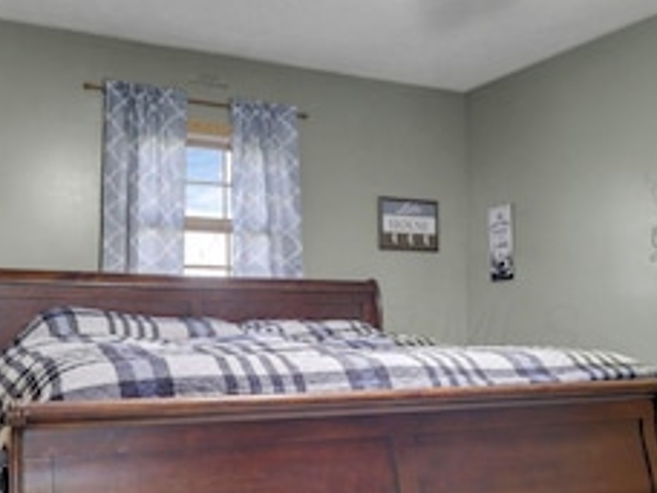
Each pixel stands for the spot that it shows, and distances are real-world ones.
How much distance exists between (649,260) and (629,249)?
14 cm

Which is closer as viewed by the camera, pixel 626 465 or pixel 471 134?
pixel 626 465

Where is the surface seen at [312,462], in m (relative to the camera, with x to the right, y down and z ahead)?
(-0.04, 0.55, 2.24)

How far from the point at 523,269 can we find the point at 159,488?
3.10 meters

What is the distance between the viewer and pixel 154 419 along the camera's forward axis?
2.09m

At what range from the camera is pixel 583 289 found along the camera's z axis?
4.34 m

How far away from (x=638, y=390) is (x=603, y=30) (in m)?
2.15

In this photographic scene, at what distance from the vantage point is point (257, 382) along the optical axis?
2.26 metres

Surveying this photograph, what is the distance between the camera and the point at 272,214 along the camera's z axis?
466 cm

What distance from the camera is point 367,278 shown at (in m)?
4.95

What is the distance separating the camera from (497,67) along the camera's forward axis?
192 inches

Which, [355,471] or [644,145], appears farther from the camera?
[644,145]

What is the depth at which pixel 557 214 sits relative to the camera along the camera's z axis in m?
4.54

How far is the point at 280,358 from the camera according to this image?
2.38 metres

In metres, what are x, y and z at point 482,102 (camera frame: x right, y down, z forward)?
(0.90, -0.82, 5.21)

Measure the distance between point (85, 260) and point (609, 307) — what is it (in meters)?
2.50

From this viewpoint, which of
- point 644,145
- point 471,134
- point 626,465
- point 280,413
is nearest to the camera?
point 280,413

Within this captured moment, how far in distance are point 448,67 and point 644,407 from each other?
2.62 m

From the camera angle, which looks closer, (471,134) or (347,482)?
(347,482)

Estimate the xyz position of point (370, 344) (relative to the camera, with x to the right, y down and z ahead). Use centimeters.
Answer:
(19, 44, 391)

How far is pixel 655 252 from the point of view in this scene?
3937 mm

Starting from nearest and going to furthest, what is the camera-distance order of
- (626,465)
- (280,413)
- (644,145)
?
(280,413) → (626,465) → (644,145)

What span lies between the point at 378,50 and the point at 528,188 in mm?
1069
